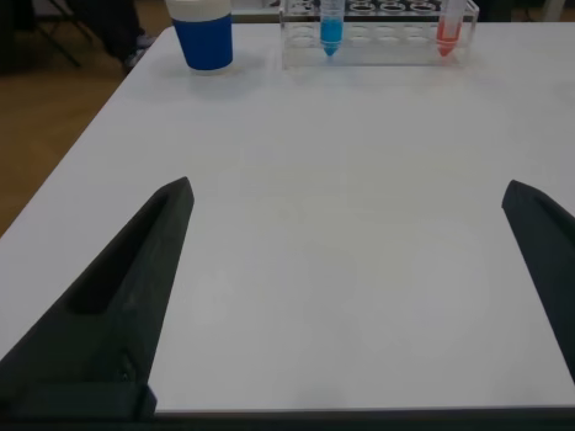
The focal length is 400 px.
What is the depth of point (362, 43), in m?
0.50
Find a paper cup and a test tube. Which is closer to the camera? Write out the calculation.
Paper cup: at (198, 5), depth ≈ 43.4 cm
Test tube: at (330, 30), depth ≈ 48.5 cm
Comparison: 43.4 < 48.5
Closer to the camera: paper cup
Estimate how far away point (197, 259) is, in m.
0.28
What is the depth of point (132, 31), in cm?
210.4
